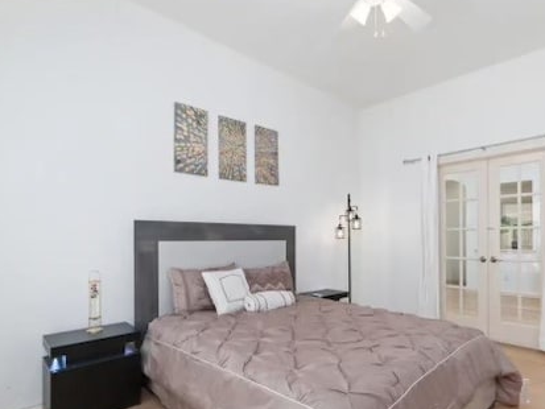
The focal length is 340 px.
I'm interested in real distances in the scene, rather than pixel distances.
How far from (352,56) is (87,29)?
2.25 meters

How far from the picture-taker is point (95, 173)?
8.79 ft

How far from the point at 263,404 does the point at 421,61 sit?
350cm

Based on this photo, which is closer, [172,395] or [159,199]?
[172,395]

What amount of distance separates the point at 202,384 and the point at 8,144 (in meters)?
1.93

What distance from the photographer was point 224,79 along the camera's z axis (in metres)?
3.47

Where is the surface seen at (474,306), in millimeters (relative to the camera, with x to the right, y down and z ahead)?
(2287, 1152, 3518)

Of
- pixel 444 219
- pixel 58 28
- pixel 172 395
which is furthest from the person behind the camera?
pixel 444 219

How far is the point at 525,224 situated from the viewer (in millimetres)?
3191

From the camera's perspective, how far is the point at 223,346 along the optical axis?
6.06ft

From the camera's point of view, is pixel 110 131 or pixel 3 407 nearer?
pixel 3 407

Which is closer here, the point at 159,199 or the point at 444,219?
the point at 159,199

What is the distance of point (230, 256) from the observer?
10.5 feet

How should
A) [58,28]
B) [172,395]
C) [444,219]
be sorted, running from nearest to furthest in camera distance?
[172,395]
[58,28]
[444,219]

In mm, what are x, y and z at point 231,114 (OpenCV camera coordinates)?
(-366, -849, 3477)

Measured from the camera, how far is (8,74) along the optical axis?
245cm

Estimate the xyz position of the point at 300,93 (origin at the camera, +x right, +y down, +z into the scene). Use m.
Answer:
(0.35, -1.27, 4.12)

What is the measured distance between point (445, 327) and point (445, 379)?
0.59 m

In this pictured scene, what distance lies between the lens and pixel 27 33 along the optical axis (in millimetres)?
2539

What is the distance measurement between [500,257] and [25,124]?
13.8 feet

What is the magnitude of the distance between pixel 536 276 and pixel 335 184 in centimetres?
243

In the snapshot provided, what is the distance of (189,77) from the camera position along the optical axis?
10.6 feet

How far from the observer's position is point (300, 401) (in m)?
1.23
